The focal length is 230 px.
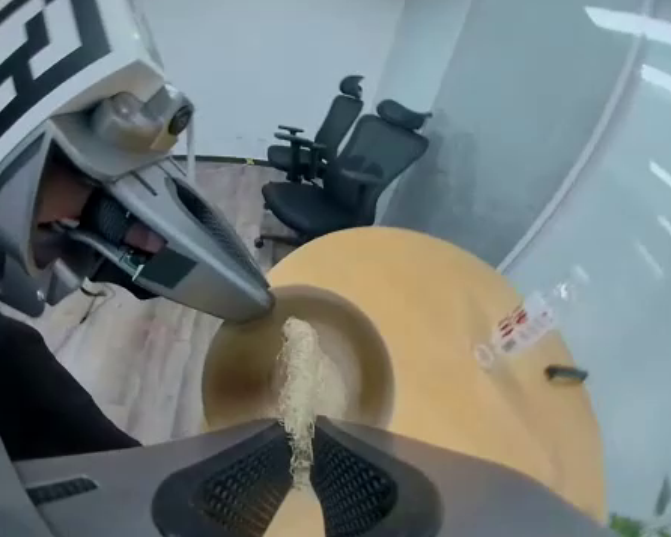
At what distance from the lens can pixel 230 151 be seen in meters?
2.511

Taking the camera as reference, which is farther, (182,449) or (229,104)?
(229,104)

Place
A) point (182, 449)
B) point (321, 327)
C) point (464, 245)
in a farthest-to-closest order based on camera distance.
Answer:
point (464, 245) → point (321, 327) → point (182, 449)

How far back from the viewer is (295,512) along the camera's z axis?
0.469ft

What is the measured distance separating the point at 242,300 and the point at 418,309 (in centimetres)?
37.9

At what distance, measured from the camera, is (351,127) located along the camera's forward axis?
174.6 centimetres

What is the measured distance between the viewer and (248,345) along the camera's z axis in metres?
0.135

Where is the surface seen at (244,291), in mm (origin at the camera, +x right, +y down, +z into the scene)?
(-47, 11, 112)

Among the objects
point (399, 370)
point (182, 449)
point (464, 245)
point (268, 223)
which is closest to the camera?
point (182, 449)

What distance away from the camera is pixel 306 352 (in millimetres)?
118

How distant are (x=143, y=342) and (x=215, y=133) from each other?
2570mm

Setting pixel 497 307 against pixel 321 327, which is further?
pixel 497 307

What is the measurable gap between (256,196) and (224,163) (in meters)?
0.969

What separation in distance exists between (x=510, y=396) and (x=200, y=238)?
0.523 m

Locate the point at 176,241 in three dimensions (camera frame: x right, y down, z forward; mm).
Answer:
(-63, -13, 79)

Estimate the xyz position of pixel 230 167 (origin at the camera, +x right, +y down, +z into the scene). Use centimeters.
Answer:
(-121.1, -124.3, 249.3)

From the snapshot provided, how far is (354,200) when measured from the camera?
1.140 meters

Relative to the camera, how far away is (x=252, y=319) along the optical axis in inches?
5.14

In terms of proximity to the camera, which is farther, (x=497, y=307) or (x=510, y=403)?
(x=497, y=307)

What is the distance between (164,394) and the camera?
25.18 inches

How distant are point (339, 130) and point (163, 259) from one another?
2.092 m

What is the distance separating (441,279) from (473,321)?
0.405 feet

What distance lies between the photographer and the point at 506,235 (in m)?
0.920
